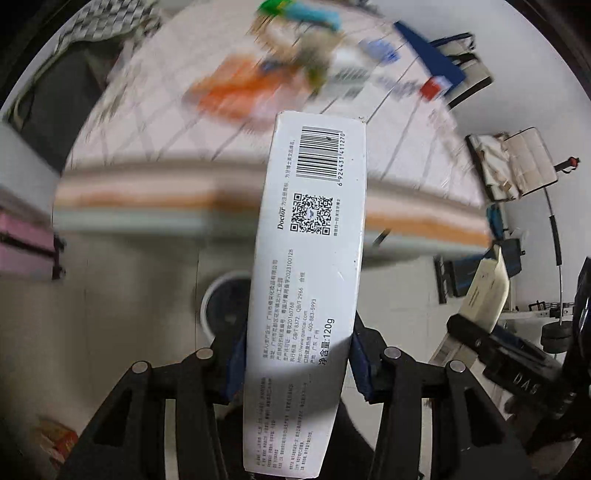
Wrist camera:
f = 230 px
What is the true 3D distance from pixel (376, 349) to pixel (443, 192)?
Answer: Somewhere around 36.6 centimeters.
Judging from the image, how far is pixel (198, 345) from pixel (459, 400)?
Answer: Around 98.8 centimeters, point to point.
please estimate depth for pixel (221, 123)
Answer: Estimated at 26.3 centimeters.
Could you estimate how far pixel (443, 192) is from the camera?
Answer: Its depth is about 33.2 centimeters.
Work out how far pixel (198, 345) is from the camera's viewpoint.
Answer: Estimated at 83.9 centimeters.
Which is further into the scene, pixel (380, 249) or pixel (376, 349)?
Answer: Probably pixel (380, 249).
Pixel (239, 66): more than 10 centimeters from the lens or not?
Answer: Yep
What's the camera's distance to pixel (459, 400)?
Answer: 4.7 centimeters.
